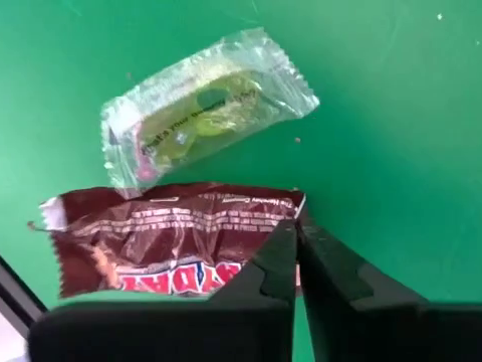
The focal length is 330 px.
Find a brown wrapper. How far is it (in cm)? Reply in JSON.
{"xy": [169, 241], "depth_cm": 12.4}
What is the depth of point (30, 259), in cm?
15.5
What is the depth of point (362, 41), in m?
0.110
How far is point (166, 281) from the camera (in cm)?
12.6
